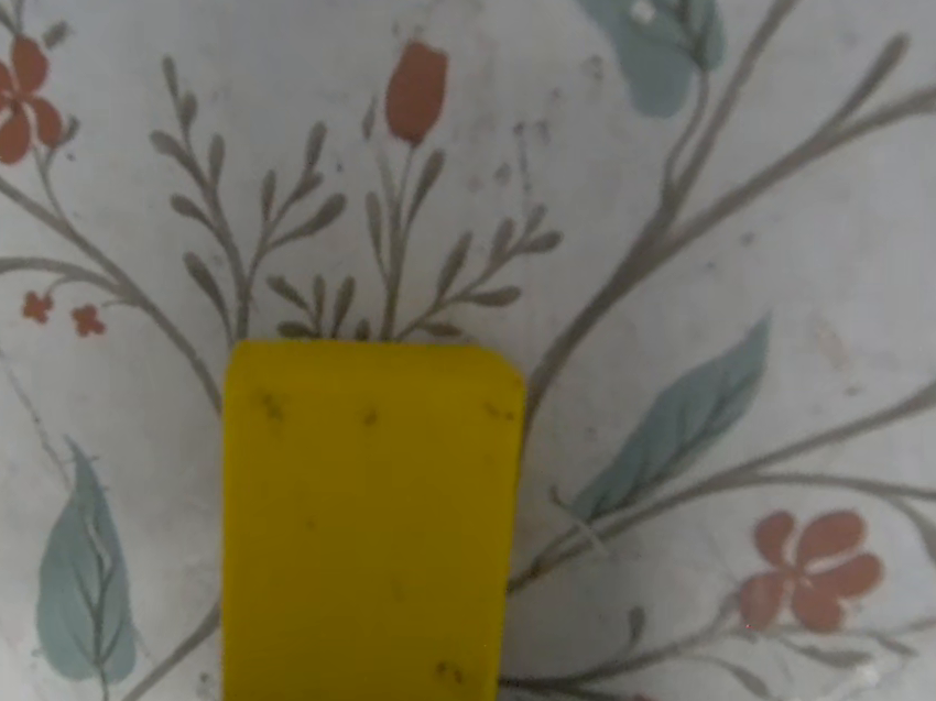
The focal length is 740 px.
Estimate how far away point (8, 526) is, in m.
0.10
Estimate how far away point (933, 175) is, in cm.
7.6
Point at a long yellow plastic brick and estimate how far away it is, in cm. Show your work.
Position in the image: (372, 440)
Edge pixels: (223, 673), (496, 677)
Apparent size = sqrt((496 - 223)**2 + (677 - 673)**2) = 273 px
Physical size ~ 2.8 cm
Distance from the camera = focal length * physical size / apparent size = 740 * 2.8 / 273 = 7.6 cm
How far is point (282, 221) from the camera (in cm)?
8.6
